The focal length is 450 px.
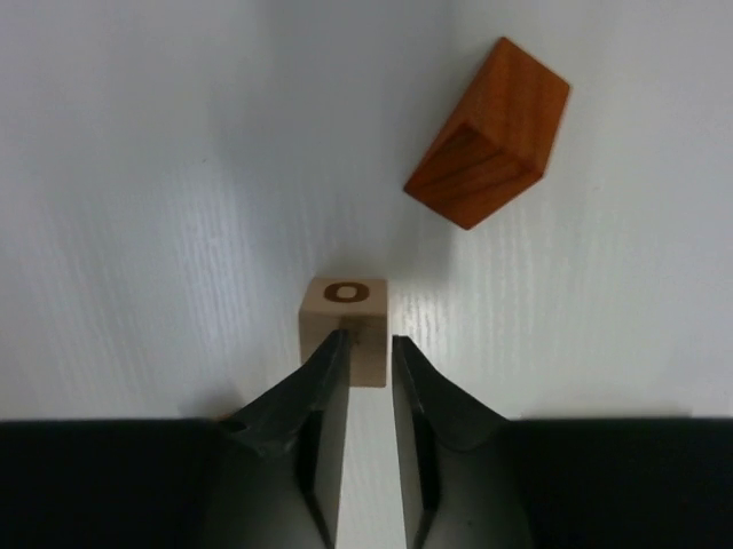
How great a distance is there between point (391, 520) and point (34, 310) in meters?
0.187

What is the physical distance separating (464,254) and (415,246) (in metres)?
0.019

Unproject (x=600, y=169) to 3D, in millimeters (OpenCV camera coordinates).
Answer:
(79, -39, 157)

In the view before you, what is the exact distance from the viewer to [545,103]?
0.139 m

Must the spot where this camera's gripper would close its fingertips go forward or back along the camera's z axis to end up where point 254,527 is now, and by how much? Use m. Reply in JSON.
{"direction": "back", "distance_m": 0.096}

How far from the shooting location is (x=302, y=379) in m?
0.101

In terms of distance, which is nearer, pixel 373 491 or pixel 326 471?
pixel 326 471

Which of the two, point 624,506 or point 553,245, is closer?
point 624,506

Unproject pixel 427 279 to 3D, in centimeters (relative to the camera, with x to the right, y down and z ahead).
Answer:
(2.0, 0.0, 17.4)

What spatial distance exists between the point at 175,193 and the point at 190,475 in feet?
0.486

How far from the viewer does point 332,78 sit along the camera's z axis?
5.83 inches

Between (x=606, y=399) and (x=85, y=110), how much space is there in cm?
23.2

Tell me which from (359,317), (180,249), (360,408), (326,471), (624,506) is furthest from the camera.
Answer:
(360,408)

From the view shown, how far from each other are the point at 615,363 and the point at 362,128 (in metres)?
0.140

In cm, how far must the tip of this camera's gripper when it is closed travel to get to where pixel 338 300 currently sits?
2.1

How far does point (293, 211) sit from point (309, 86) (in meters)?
0.043

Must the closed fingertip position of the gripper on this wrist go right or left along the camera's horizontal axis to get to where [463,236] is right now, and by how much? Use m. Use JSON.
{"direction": "right", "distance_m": 0.036}

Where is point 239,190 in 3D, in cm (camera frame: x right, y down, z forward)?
(-4.9, -3.2, 16.3)

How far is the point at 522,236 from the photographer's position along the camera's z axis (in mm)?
167

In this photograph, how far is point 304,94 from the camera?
150mm

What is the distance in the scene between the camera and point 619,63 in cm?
14.4

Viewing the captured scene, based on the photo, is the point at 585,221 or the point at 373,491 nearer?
the point at 585,221

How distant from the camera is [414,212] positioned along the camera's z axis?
0.164m

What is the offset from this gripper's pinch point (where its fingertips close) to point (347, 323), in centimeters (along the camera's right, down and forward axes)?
(-0.6, -0.7, 0.2)

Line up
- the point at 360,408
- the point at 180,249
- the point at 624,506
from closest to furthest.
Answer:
1. the point at 624,506
2. the point at 180,249
3. the point at 360,408

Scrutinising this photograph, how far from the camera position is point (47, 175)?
6.35 inches

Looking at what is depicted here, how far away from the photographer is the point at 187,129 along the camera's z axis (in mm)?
155
